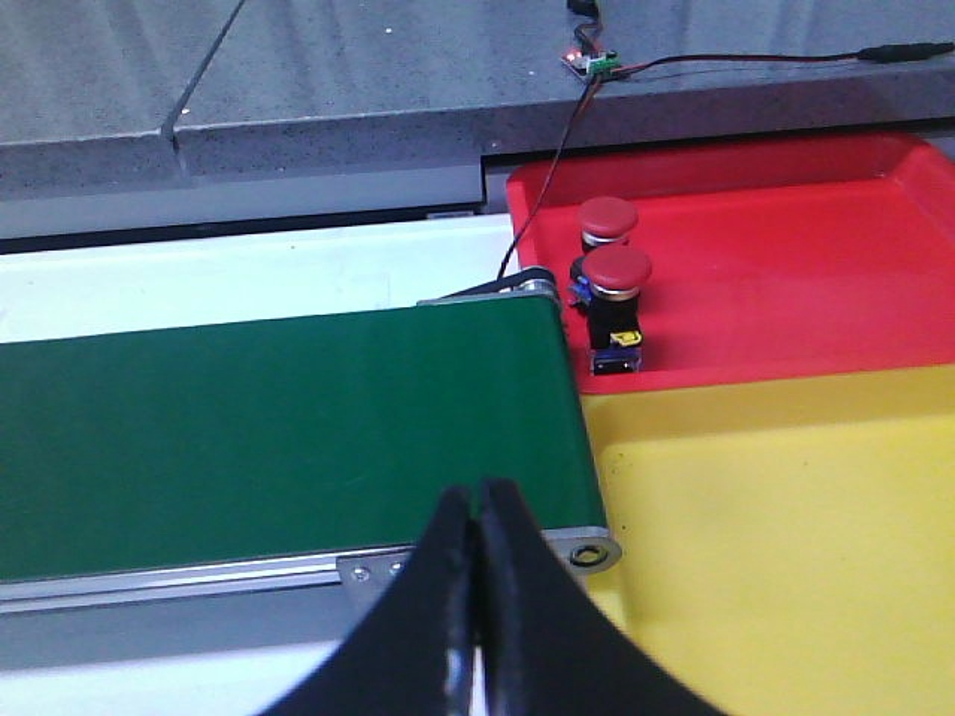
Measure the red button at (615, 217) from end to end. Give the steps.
Actual size ≈ 3.5 cm
Edge pixels: (579, 217), (637, 217)
Size in the image = 637 - 579 = 58 px
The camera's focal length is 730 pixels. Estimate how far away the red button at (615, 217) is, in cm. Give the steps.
Distance from the camera = focal length × actual size / size in the image = 730 × 3.5 / 58 = 44.1 cm
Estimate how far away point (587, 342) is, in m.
0.473
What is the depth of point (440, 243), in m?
0.572
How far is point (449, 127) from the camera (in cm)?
53.3
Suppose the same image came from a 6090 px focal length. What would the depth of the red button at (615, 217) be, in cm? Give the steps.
Distance from the camera = focal length × actual size / size in the image = 6090 × 3.5 / 58 = 367.5 cm
